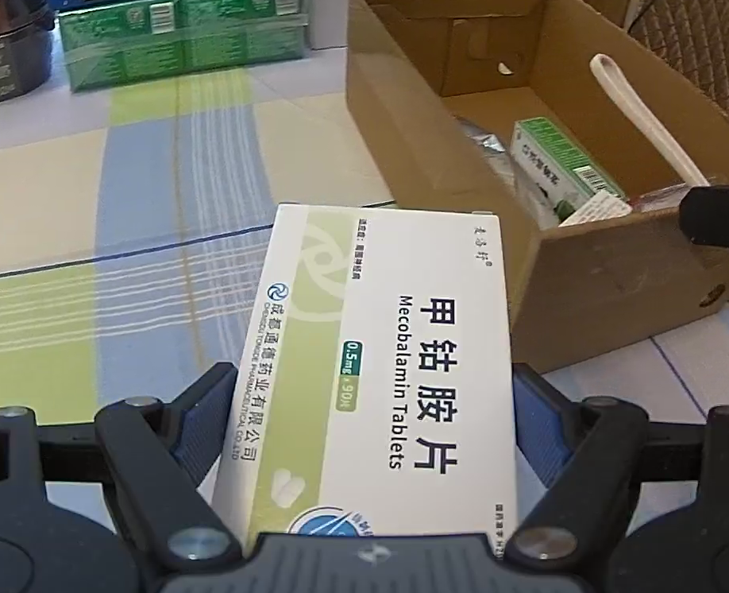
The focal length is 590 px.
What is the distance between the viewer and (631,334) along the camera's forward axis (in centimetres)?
36.8

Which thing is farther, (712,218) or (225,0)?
(225,0)

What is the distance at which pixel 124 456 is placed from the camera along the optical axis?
0.081 m

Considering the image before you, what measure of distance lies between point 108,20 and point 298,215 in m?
0.474

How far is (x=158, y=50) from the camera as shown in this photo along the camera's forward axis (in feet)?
1.795

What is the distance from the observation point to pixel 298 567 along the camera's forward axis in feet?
0.197

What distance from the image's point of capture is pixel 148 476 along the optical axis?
3.01 inches

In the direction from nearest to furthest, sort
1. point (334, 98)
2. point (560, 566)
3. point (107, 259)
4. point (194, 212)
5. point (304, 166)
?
point (560, 566) → point (107, 259) → point (194, 212) → point (304, 166) → point (334, 98)

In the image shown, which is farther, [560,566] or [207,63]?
[207,63]

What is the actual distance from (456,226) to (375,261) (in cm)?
2.8

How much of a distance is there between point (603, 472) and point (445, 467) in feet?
0.187

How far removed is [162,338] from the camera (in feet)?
1.224

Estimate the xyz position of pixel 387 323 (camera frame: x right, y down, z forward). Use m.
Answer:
(0.006, 0.007, 0.153)

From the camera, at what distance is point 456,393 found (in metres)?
0.141

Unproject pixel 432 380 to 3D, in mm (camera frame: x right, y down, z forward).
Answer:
(16, 21, 143)

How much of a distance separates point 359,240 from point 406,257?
15 millimetres

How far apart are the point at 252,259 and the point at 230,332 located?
6.7 centimetres

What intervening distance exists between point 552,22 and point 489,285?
0.473 meters

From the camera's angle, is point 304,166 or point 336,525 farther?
point 304,166

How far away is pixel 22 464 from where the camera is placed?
74mm

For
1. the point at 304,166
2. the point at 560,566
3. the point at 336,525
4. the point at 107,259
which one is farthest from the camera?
the point at 304,166

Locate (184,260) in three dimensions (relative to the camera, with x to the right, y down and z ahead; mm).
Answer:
(-131, -25, 419)

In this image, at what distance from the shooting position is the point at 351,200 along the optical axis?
470mm
